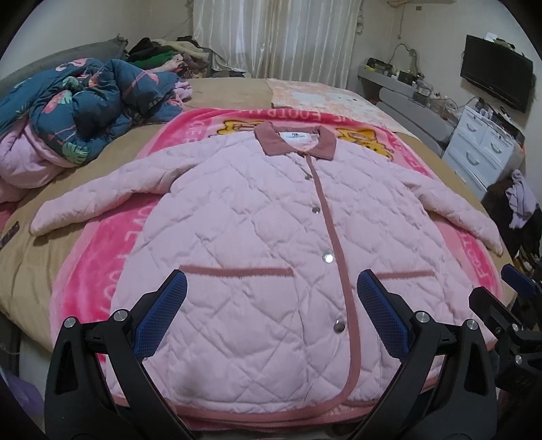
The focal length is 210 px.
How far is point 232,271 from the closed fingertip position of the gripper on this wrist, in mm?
126

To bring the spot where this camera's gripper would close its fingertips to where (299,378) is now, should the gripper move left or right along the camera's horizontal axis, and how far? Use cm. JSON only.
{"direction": "right", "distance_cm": 3.1}

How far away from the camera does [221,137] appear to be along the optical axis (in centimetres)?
52.1

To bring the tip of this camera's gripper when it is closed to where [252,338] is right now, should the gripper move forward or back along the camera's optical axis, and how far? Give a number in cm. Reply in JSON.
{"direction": "forward", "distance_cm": 5.7}

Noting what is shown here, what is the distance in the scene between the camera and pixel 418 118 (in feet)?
4.643

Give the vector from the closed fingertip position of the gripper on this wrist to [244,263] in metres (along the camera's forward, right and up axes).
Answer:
(0.124, -0.032, -0.025)

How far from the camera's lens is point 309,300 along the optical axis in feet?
0.740

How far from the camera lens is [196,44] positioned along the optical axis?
182.7cm

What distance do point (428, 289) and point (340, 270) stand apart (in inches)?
5.99

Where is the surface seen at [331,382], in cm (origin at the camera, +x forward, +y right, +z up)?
(16.5, 6.5, -18.1)

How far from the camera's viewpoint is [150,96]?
63.1 cm

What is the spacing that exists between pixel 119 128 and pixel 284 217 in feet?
2.509

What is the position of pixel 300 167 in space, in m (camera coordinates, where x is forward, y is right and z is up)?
(0.452, 0.066, 0.107)

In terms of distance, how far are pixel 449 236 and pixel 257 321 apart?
1.545 feet

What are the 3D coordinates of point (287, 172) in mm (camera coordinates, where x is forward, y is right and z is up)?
(433, 36, 91)

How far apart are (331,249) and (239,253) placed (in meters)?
0.129

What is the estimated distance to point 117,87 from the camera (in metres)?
0.521

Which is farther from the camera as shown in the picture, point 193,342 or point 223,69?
point 223,69

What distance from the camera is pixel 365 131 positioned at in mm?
710

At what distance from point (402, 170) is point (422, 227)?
20.7 cm

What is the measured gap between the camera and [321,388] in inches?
6.35

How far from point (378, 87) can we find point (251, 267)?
2911 mm

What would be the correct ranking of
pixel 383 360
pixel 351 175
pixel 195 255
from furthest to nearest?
pixel 351 175 → pixel 195 255 → pixel 383 360

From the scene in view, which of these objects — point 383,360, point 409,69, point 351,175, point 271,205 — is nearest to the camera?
point 383,360

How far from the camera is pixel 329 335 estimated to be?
0.663ft

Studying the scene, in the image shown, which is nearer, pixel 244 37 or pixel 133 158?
pixel 133 158

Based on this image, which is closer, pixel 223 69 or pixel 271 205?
pixel 271 205
